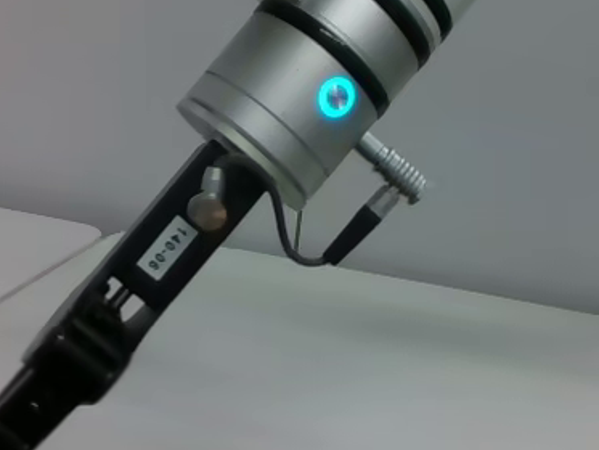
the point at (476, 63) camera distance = 0.79 meters
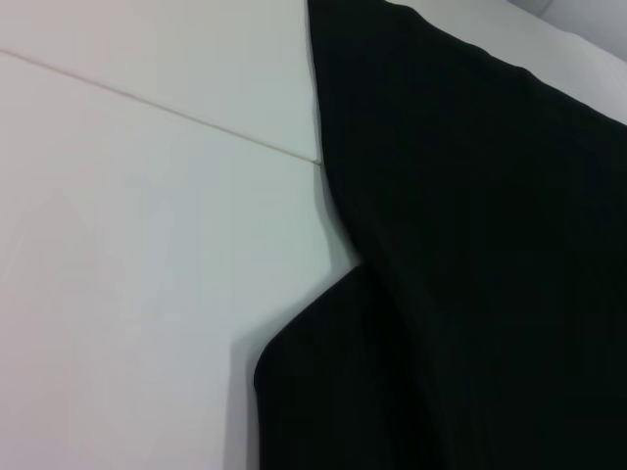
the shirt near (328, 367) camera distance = 0.26 meters
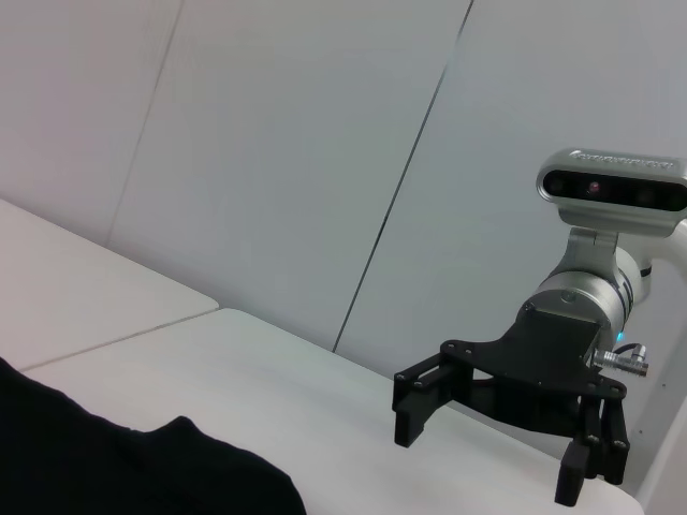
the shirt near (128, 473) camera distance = 0.45 meters
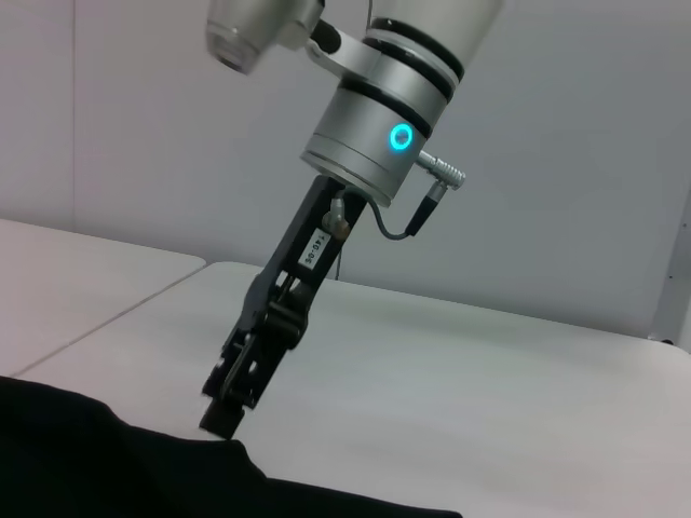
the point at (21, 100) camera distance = 0.88 meters
